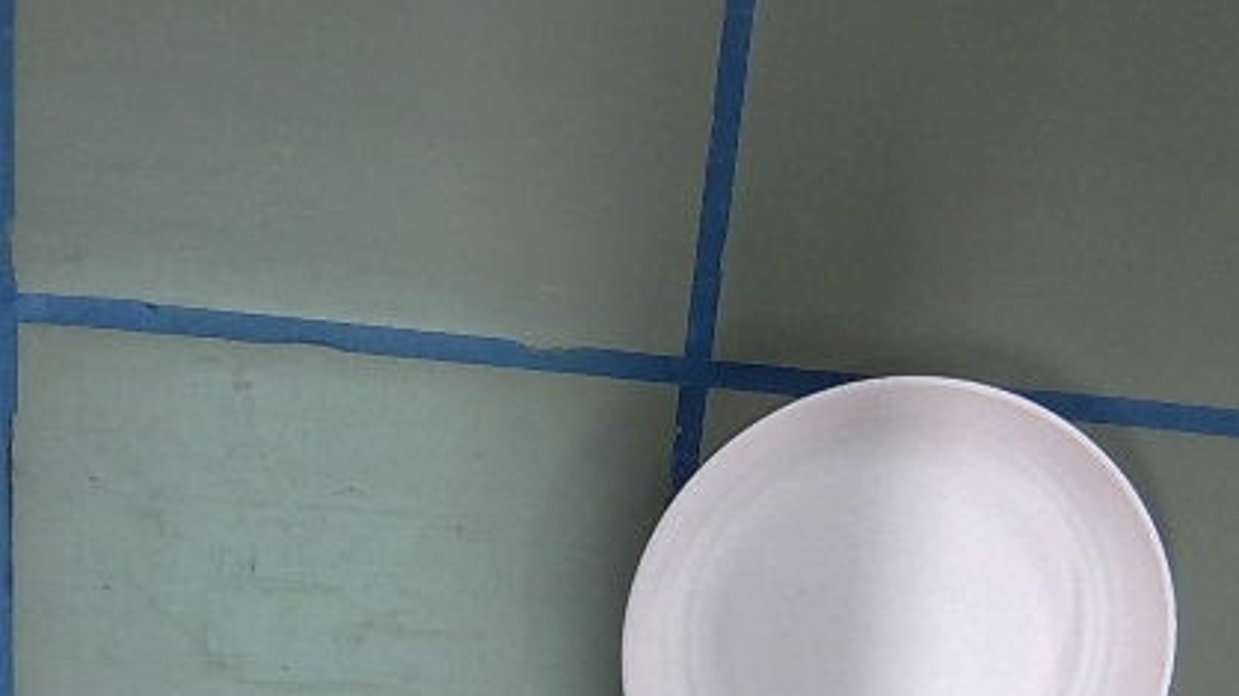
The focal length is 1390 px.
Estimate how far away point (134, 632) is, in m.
0.51
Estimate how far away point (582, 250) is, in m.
0.48
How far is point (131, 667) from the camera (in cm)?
50.9
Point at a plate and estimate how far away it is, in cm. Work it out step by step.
Location: (899, 632)
Opposite edges: (623, 642), (1172, 642)
Apparent span = 1172 - 623 = 549 px
Physical span ≈ 19.7 cm
Depth = focal length · physical span / apparent span = 1390 · 19.7 / 549 = 49.9 cm
